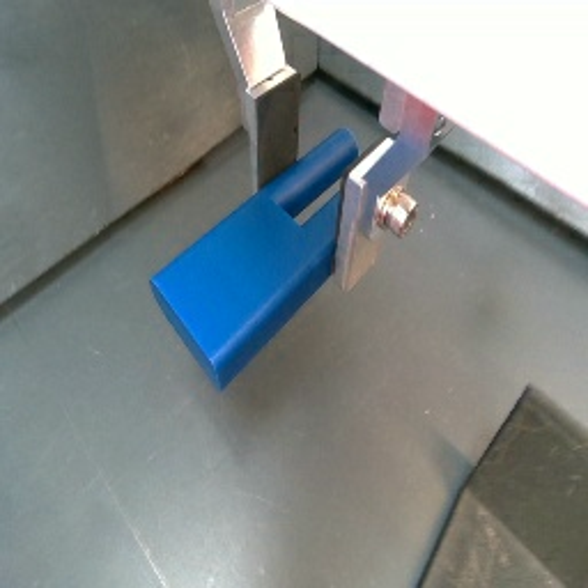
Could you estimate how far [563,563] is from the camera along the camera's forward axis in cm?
13.3

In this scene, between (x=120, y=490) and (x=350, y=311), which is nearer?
(x=120, y=490)

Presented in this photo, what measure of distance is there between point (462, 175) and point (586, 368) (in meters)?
0.116

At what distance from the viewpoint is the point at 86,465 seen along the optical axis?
0.155 meters

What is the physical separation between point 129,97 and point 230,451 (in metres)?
0.165

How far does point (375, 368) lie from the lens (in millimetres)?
180

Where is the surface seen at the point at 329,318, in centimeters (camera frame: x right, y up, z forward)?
(2.3, -0.9, 19.3)

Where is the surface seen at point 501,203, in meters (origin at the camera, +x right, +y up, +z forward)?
(0.143, 0.046, 0.237)

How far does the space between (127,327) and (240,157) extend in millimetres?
118

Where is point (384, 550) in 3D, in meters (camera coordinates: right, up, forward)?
(0.039, -0.076, 0.143)

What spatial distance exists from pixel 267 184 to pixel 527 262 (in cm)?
16.5

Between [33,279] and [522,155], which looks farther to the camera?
[33,279]

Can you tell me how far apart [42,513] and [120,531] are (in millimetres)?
34

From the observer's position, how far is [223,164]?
0.813ft

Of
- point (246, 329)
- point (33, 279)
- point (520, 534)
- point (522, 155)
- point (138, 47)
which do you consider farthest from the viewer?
point (138, 47)

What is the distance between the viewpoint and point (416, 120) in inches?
4.21

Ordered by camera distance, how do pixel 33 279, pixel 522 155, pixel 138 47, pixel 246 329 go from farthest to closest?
pixel 138 47 > pixel 33 279 > pixel 246 329 > pixel 522 155

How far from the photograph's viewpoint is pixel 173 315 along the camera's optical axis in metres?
0.124

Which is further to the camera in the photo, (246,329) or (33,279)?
(33,279)

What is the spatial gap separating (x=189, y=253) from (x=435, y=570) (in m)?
0.128

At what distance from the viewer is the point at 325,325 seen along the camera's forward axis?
191 millimetres

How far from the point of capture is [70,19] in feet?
0.638

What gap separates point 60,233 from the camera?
195 mm
